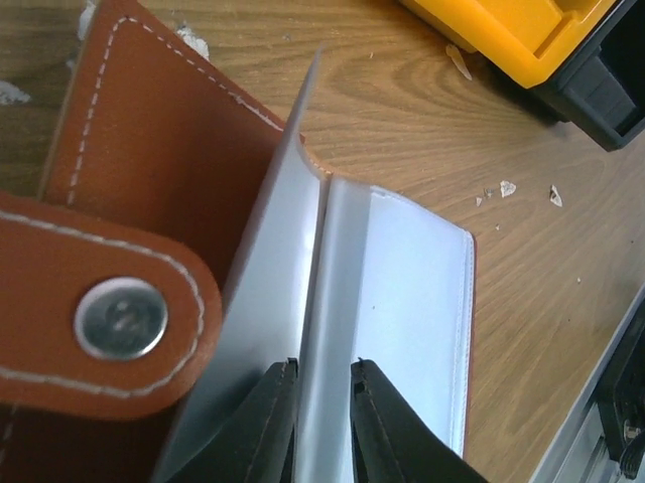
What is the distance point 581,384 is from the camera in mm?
250

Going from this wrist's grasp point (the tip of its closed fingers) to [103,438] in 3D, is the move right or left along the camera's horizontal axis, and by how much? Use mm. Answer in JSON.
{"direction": "left", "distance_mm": 41}

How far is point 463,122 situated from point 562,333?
0.147 meters

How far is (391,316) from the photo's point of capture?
12.2 cm

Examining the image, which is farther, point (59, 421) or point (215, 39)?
point (215, 39)

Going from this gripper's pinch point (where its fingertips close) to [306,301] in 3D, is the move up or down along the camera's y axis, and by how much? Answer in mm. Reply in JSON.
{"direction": "up", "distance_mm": 18}

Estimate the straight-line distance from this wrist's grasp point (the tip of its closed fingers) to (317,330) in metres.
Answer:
0.018

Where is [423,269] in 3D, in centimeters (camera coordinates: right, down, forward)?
(3.4, 0.8, 13.1)

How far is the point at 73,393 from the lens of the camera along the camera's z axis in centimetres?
5.0

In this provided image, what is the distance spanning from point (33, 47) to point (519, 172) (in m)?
0.221

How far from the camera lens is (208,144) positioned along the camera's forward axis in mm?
98

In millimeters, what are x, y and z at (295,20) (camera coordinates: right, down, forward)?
(-8, -73, 126)

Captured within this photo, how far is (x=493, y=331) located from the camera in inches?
7.35

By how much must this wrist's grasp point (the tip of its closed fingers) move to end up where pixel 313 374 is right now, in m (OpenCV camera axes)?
(-0.003, 0.000, 0.010)

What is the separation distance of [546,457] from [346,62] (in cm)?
22.3

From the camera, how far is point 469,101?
0.193 metres

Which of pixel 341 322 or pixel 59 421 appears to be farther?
pixel 341 322

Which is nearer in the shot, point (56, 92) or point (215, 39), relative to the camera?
point (56, 92)

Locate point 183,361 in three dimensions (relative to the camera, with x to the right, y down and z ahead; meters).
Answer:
(-0.019, 0.016, 0.054)

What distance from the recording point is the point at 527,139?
0.233 m

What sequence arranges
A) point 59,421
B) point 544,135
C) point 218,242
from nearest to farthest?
point 59,421
point 218,242
point 544,135

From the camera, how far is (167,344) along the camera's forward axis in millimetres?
54

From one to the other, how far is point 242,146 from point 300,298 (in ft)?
0.145

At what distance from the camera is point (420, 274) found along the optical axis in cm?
13.1

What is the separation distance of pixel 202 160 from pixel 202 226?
0.017m

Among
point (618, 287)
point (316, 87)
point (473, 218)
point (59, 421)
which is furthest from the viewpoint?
point (618, 287)
